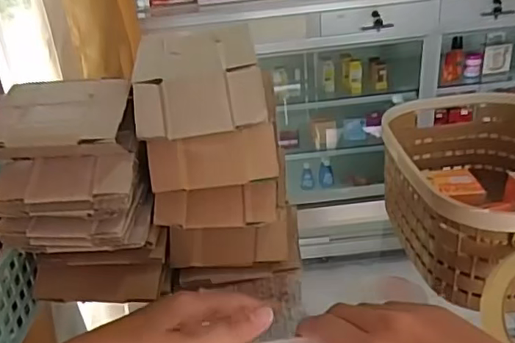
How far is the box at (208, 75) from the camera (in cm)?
45.4
